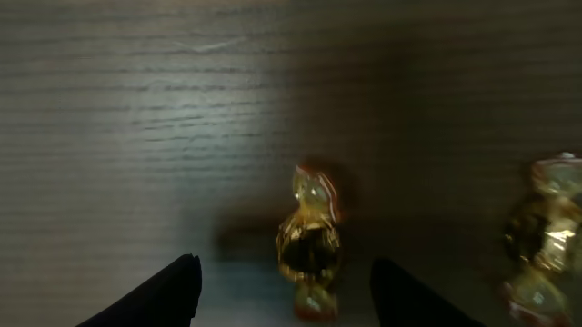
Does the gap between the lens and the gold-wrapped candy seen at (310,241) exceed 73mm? yep
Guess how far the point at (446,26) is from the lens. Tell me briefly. 98mm, roughly.
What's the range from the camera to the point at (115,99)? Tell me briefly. Roughly 103mm.
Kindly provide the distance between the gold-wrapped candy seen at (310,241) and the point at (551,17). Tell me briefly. Around 107mm, point to point.
